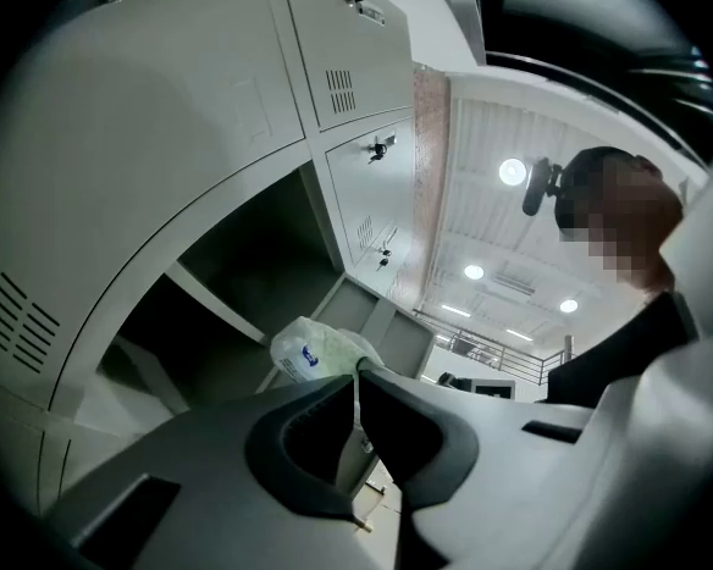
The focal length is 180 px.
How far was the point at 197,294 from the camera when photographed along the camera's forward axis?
0.20 m

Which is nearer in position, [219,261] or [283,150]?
[283,150]

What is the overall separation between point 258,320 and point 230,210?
0.28 m

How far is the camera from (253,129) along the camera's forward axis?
14.3 cm

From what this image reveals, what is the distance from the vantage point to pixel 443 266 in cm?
506.8

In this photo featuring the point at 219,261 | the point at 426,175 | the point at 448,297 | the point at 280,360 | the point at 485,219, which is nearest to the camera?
the point at 280,360

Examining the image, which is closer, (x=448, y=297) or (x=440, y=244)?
(x=440, y=244)

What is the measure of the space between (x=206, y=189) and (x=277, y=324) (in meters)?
0.28

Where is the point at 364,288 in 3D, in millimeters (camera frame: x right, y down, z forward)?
(18, 8, 410)

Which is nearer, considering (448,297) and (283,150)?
(283,150)

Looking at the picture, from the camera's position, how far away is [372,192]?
0.40 m

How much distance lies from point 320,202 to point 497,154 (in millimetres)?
4157

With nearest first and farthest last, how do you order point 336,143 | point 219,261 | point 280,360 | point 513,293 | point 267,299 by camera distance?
point 280,360
point 336,143
point 267,299
point 219,261
point 513,293

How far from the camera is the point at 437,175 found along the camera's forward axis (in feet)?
8.69

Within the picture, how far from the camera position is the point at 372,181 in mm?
380

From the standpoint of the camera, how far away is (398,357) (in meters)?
0.37

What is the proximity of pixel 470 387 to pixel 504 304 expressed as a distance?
602.4cm

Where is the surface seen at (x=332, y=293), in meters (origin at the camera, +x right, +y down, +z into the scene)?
(-0.051, 0.018, 0.393)

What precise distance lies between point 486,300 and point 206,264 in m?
6.16

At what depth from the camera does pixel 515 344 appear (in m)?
4.46

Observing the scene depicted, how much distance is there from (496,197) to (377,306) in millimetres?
4337

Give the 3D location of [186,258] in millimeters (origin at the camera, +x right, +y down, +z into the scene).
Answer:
(-469, -74, 399)

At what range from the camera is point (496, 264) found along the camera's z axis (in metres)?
3.94
